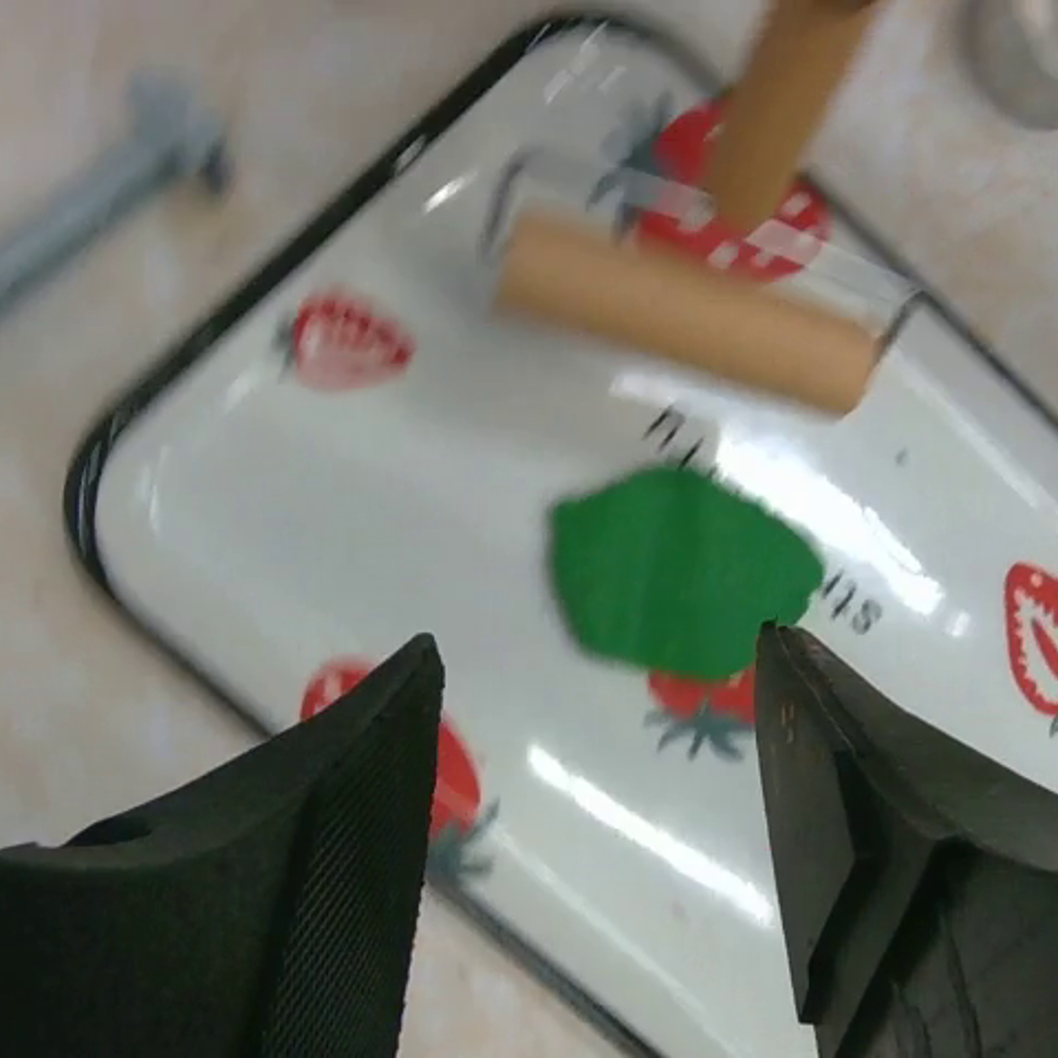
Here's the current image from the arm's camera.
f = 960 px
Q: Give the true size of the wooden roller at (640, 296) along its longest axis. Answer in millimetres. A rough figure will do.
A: 104
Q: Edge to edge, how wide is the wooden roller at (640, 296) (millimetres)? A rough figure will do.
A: 27
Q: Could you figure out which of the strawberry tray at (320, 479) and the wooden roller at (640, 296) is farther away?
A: strawberry tray
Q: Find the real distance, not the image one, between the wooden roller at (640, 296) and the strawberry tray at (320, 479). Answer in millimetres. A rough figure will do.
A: 126
